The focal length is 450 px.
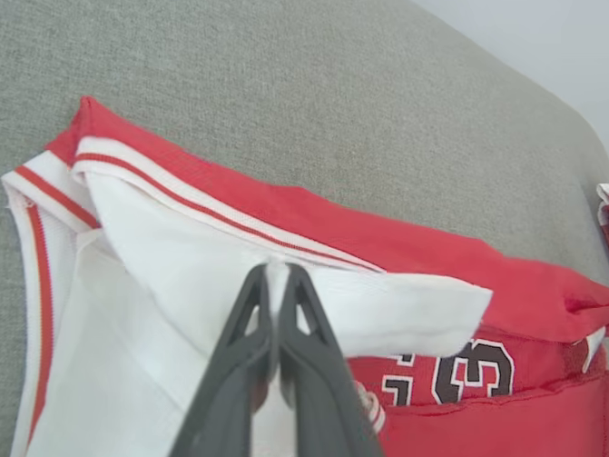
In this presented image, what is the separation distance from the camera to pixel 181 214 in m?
0.16

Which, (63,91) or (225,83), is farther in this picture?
(225,83)

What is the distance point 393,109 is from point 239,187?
15.2 cm

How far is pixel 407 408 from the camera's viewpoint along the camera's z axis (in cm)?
22.2

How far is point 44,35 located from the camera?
168 mm

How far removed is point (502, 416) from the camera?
0.26 meters

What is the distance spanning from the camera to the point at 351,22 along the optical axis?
1.023ft

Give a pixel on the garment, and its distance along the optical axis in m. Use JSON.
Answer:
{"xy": [325, 227], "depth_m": 0.211}

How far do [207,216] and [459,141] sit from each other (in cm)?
23.7

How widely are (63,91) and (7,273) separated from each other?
0.07 m

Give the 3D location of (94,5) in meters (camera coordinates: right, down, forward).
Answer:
(-0.092, -0.098, 0.187)

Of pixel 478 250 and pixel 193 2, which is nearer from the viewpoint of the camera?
pixel 193 2

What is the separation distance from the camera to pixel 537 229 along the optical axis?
1.202 ft

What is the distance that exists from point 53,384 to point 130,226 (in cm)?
5.5

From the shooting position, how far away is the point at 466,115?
0.37 meters

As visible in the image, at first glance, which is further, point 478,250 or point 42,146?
point 478,250

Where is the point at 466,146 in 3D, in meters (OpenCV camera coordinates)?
(0.121, -0.061, 0.342)

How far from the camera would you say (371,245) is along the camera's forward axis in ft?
0.74
